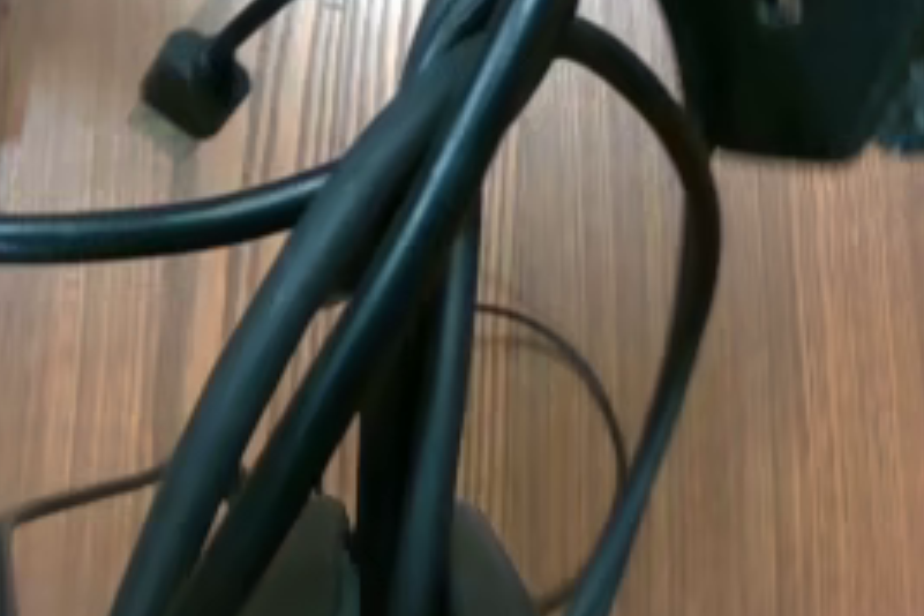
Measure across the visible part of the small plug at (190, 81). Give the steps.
True size: about 4.3 cm
Edges: (156, 55), (233, 113)
Size in the image = sqrt((233 - 156)^2 + (113 - 55)^2) = 96 px
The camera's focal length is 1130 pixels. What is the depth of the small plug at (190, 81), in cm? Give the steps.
Depth = focal length * true size / size in the image = 1130 * 4.3 / 96 = 50.6 cm
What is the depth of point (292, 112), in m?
0.49
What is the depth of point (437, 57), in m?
0.10
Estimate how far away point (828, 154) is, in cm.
11.0
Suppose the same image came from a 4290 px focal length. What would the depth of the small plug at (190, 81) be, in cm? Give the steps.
Depth = focal length * true size / size in the image = 4290 * 4.3 / 96 = 192.2 cm
